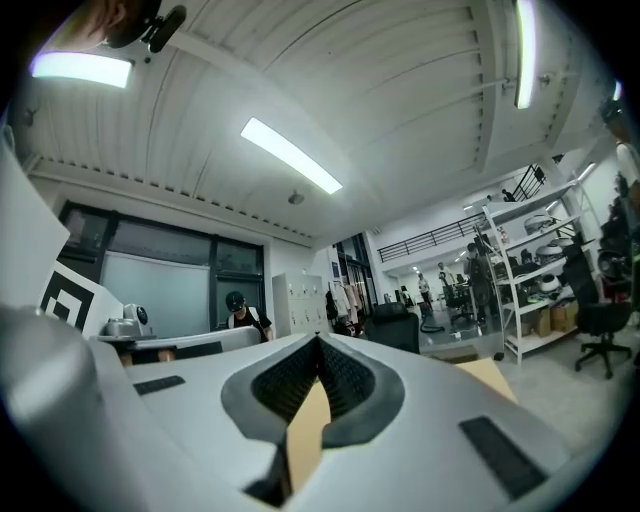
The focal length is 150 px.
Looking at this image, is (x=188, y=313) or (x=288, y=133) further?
(x=188, y=313)

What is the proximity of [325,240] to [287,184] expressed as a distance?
1713 mm

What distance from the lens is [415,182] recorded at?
2044 mm

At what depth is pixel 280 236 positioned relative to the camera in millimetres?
2874

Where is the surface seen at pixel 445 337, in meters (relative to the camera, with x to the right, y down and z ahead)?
(2.132, 1.342, 1.937)

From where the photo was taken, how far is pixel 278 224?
2.827 meters

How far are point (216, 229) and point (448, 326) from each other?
4.649m

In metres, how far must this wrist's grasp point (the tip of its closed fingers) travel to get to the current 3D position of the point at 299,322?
2.278

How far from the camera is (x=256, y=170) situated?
1.595 m

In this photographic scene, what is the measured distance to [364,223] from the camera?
110.40 inches

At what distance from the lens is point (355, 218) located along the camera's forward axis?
9.575ft

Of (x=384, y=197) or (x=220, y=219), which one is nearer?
(x=220, y=219)

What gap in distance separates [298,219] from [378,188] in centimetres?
149.2

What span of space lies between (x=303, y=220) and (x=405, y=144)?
2040 mm

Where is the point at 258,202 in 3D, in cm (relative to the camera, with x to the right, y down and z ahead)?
(-92.5, -84.9, 214.7)

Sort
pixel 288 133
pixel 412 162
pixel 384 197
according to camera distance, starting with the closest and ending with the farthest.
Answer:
pixel 288 133, pixel 412 162, pixel 384 197

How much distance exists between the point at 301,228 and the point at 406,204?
2.049 meters

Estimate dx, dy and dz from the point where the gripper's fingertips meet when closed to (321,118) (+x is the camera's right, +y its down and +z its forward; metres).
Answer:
(0.030, -1.360, 1.014)

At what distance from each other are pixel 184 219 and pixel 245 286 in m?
1.445

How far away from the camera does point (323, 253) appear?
3.967m

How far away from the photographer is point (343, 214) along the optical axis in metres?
2.796

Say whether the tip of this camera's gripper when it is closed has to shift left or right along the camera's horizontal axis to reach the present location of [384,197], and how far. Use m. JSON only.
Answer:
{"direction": "right", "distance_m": 1.135}

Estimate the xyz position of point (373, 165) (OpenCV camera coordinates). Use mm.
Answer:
(708, -1205, 1729)

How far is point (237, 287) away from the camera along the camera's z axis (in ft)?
7.733

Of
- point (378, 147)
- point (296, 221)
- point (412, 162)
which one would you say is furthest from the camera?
point (296, 221)

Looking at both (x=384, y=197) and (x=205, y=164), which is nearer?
(x=205, y=164)

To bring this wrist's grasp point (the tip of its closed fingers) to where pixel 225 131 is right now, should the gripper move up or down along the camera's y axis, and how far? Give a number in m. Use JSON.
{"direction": "up", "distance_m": 1.258}
